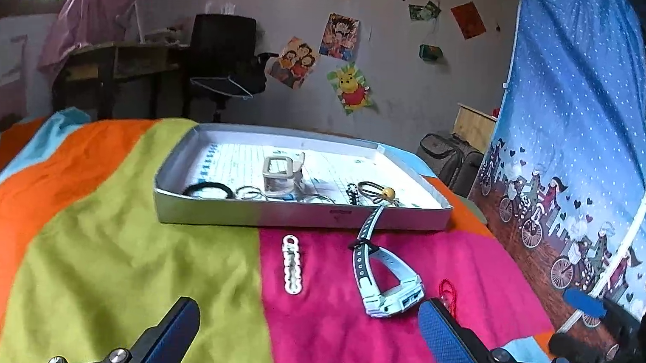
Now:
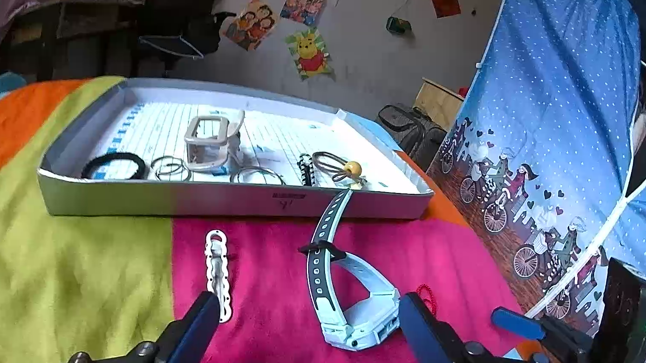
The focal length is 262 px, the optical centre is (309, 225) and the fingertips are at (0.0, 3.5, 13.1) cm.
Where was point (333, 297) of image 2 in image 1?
[371, 276]
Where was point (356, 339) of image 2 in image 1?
[387, 305]
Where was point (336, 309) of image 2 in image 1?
[373, 284]
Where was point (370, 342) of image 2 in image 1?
[397, 308]
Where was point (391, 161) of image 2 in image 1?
[421, 186]
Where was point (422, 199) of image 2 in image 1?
[444, 213]
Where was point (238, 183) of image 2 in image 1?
[304, 203]
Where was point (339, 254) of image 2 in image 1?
[375, 247]
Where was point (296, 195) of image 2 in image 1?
[345, 211]
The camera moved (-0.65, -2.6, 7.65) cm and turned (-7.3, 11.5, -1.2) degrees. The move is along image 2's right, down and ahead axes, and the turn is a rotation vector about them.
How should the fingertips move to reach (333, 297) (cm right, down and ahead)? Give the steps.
In image 1: (371, 276)
Lens distortion: small
With the camera's turn undone = (371, 276) rotated by (7.3, -11.5, 1.2) degrees = (316, 242)
Disparity in y = 242 - 297 = -55 px
Pixels from centre = 242 - 225 = 17 px
Depth = (focal length * move down - pixels from centre * move ahead) / disparity = (262 * (-2.6) - 17 * 7.65) / (-55) = (-681.2 - 130.05) / (-55) = -811.25 / (-55) = 14.8 cm
Right of the camera ≈ 1.4 cm
Down from the camera ≈ 4.2 cm
From the fingertips = (right, down, depth) - fingertips = (1.4, 4.2, 14.8) - (0.0, 3.5, 13.1) = (1.4, 0.7, 1.7) cm
Would the fingertips close on that exact spot? maybe
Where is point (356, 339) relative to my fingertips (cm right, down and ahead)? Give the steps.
In image 1: (387, 305)
Lens distortion: small
With the camera's turn undone = (387, 305) rotated by (7.3, -11.5, 1.2) degrees = (330, 268)
Disparity in y = 268 - 339 = -71 px
Pixels from centre = 268 - 225 = 43 px
Depth = (focal length * move down - pixels from centre * move ahead) / disparity = (262 * (-2.6) - 43 * 7.65) / (-71) = (-681.2 - 328.95) / (-71) = -1010.15 / (-71) = 14.2 cm
Right of the camera ≈ 2.8 cm
Down from the camera ≈ 6.7 cm
From the fingertips = (right, down, depth) - fingertips = (2.8, 6.7, 14.2) - (0.0, 3.5, 13.1) = (2.8, 3.2, 1.1) cm
Would the fingertips close on that exact spot? no
